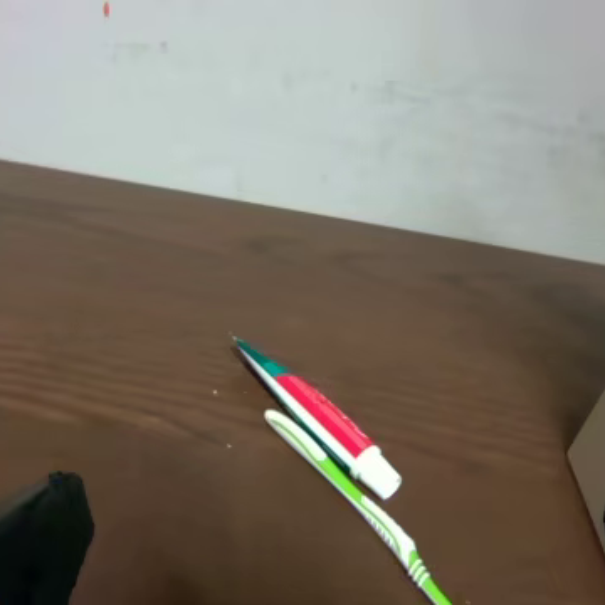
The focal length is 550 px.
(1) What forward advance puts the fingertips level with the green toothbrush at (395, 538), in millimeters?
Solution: 125 mm
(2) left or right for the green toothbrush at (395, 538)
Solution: Right
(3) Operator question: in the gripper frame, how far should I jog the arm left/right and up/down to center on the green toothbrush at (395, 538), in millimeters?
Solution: 31 mm right, 156 mm down
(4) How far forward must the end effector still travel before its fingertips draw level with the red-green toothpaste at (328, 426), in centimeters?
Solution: 18.4 cm
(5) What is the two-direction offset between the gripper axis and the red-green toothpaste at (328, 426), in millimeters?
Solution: 4 mm left, 132 mm down
